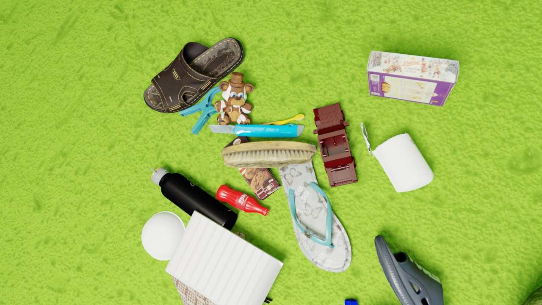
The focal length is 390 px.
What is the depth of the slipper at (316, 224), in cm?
78.3
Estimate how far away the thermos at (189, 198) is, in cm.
85.5
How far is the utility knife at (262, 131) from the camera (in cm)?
83.6
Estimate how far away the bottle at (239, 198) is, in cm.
83.1
